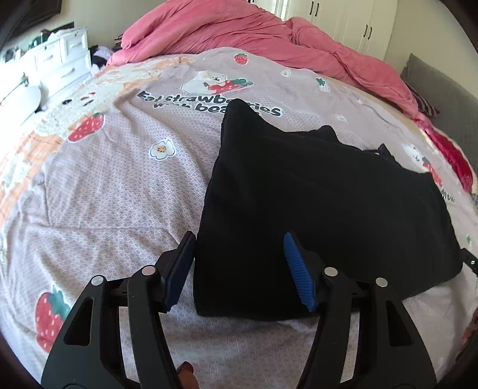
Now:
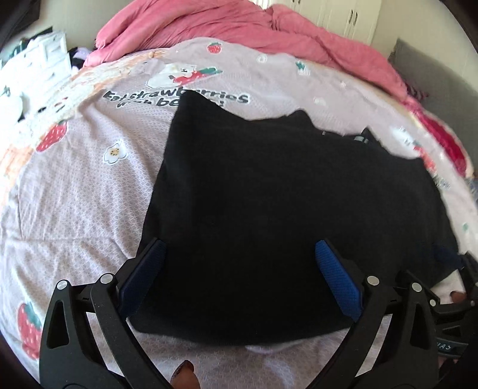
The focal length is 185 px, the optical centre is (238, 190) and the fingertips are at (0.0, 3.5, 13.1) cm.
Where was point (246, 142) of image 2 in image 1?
[286, 151]
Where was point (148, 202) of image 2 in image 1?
[201, 197]
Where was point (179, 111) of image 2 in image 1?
[228, 117]
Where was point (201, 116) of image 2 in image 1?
[248, 124]
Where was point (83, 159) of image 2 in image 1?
[126, 152]
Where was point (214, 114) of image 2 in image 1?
[258, 123]
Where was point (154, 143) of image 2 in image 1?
[201, 145]
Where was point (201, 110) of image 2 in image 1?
[247, 119]
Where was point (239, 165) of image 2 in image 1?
[283, 171]
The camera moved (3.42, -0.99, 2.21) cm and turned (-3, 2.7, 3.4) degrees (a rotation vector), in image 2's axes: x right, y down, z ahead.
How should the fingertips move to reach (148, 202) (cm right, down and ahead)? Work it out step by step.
In image 1: (201, 197)
Lens distortion: too large to triangulate
Depth by eye ≈ 13.9 cm
Right of the camera ≈ -7.5 cm
Down from the camera ≈ 0.9 cm
From the fingertips = (right, down, depth) − fingertips = (-7.5, 0.9, 13.9) − (0.0, 3.5, 13.1) = (-7.5, -2.6, 0.8) cm
Is that point where the fingertips would close? no
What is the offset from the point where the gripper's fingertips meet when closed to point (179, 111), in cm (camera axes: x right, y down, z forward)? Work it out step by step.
In image 1: (228, 117)
Lens distortion: too large to triangulate
Depth by eye ≈ 16.6 cm
Right of the camera ≈ -5.9 cm
Down from the camera ≈ -8.0 cm
From the fingertips = (right, down, depth) − fingertips = (-5.9, -8.0, 16.6) − (0.0, 3.5, 13.1) = (-5.9, -11.5, 3.5) cm
Is that point where the fingertips would close? no
